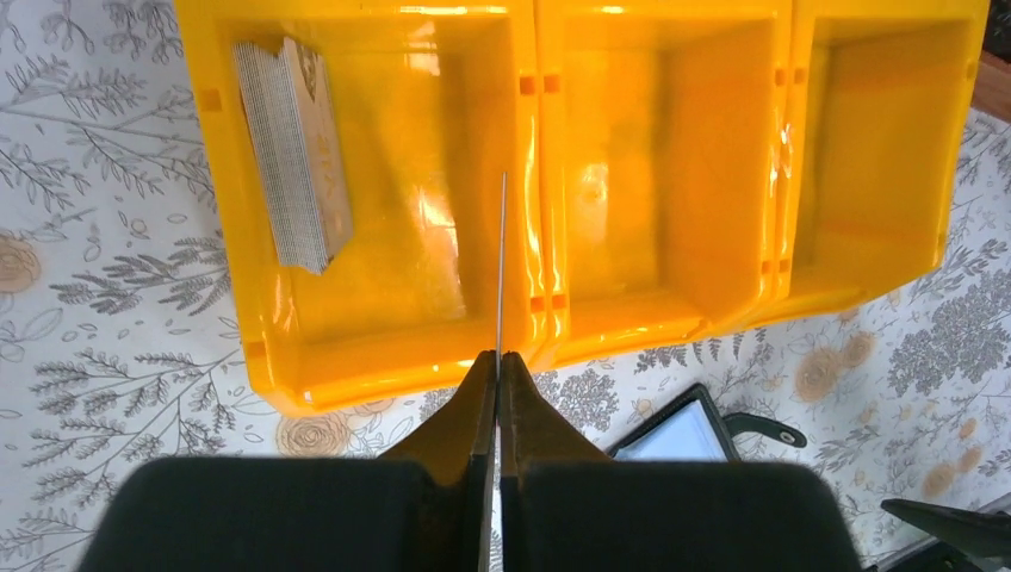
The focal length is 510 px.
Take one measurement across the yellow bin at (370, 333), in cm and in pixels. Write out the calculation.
Real size ~ 11.8 cm
Edges: (220, 208), (538, 194)
Apparent size = sqrt((538 - 220)**2 + (208 - 194)**2) = 318 px
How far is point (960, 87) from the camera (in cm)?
26.3
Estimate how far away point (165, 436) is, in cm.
26.6
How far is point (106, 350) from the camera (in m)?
0.247
